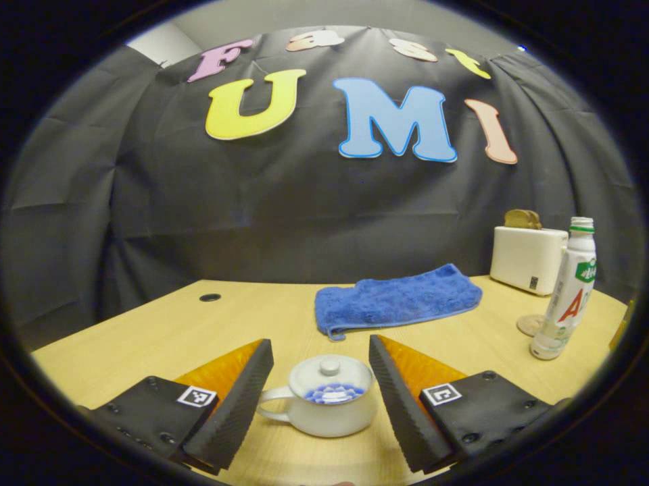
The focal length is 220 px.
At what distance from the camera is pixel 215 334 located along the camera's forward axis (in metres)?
0.31

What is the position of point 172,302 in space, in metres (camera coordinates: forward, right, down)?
(0.441, -0.396, 0.173)

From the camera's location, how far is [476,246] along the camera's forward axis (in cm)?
54.7

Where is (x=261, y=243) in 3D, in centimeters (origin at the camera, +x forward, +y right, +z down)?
(58.9, -17.6, 0.0)

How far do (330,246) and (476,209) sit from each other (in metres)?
0.47

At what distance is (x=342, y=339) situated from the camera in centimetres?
30.2

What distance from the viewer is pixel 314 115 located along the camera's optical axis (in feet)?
1.70

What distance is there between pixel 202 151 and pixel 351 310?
2.126ft

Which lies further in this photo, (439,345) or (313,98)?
(313,98)

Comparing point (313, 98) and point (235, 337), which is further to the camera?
point (313, 98)

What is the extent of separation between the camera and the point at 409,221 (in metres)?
0.56

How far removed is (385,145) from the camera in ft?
1.72

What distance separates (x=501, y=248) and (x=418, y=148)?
39.8cm

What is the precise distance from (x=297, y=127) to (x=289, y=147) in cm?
7.7

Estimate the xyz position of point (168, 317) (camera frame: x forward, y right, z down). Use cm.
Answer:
(34.9, -33.6, 18.2)

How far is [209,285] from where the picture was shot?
23.26 inches

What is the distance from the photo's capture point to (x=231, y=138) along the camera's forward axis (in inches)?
20.70

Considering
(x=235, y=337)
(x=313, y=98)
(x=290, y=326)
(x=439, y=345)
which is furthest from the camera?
(x=313, y=98)

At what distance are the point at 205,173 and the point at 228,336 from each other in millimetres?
518

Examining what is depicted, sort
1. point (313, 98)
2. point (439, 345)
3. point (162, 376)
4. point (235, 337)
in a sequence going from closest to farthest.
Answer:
point (162, 376), point (439, 345), point (235, 337), point (313, 98)

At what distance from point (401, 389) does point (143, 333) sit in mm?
439

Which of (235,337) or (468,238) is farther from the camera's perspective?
(468,238)

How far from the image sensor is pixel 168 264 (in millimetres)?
596
